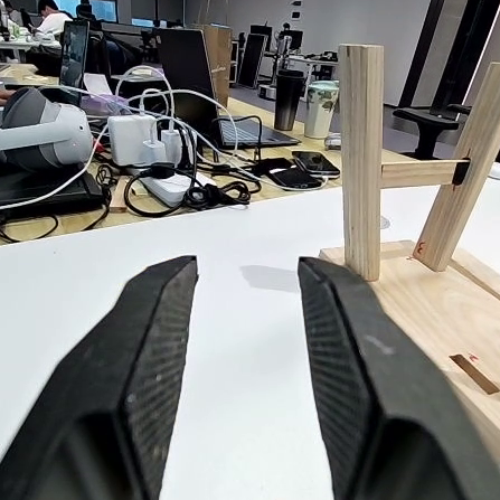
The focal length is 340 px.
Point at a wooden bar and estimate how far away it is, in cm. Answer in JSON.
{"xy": [360, 62], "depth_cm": 26.4}
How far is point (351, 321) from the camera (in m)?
0.07
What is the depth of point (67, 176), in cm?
53.0
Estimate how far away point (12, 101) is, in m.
0.49
